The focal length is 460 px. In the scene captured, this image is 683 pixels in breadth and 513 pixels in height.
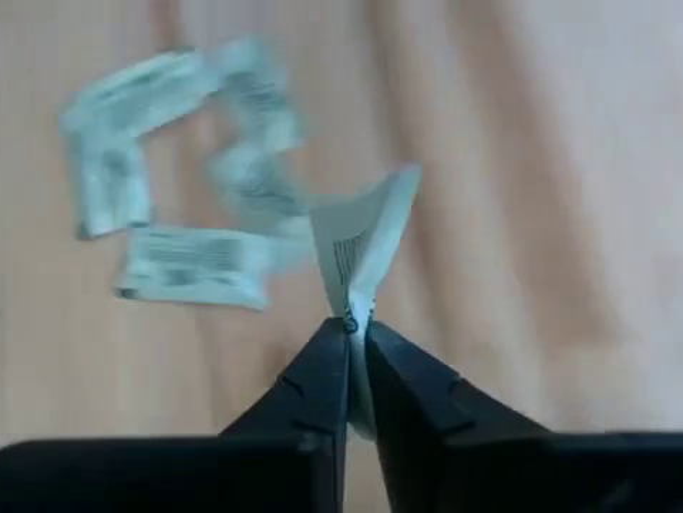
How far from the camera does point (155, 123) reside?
20.3 centimetres

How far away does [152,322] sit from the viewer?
18.5 cm

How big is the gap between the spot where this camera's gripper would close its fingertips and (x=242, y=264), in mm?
96

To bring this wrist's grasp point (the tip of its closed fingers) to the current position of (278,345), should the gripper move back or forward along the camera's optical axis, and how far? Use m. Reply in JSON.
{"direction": "forward", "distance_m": 0.081}

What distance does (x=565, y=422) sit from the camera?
199mm

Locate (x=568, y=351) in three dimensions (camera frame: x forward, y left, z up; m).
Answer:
(0.207, -0.099, -0.041)

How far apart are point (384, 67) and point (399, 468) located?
0.643 ft

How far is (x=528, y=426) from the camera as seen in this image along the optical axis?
0.062 metres

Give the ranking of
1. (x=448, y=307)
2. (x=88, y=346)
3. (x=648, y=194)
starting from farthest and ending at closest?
(x=648, y=194) > (x=448, y=307) > (x=88, y=346)

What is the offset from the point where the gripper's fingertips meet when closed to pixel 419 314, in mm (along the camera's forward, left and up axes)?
(92, -28, -6)

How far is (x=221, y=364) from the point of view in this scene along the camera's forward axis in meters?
0.186

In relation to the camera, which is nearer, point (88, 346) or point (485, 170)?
point (88, 346)

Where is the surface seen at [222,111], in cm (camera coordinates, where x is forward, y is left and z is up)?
(20.9, 5.4, 6.6)

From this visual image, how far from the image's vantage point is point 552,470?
38 millimetres

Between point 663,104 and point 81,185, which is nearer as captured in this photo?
point 81,185

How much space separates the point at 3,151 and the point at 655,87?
31.4 cm

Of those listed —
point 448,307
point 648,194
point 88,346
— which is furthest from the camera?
point 648,194

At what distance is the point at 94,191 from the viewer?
19.2cm

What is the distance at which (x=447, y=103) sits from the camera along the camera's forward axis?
0.227m

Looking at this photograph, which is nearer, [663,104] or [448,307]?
[448,307]

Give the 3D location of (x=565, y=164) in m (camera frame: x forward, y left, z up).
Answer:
(0.228, -0.107, 0.044)

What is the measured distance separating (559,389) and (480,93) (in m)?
0.142

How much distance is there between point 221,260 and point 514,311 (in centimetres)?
12.9

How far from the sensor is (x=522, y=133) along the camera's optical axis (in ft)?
0.749

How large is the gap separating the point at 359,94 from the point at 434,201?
0.062 m

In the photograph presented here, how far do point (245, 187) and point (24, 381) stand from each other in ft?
0.384

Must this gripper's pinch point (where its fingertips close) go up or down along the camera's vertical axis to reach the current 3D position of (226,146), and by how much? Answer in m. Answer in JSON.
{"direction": "up", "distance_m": 0.068}
